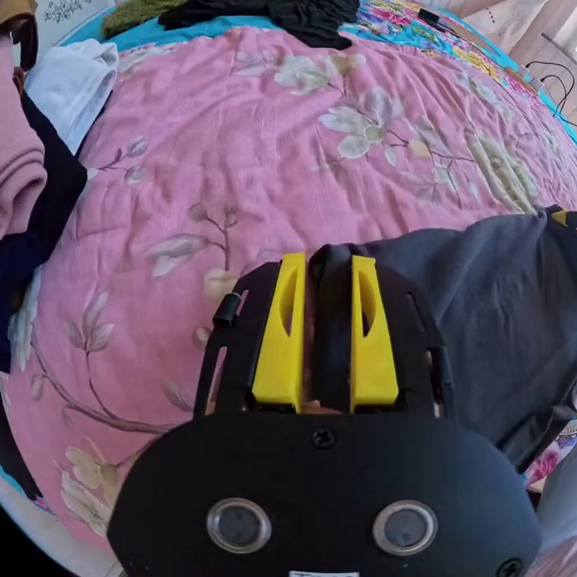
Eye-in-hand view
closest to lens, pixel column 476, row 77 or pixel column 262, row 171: pixel column 262, row 171
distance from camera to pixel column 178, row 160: 19.8 centimeters
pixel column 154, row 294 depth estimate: 16.8 centimeters
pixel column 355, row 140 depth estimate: 21.9 centimeters
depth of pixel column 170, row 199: 18.9 centimeters
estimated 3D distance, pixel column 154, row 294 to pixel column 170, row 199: 8.5 centimeters
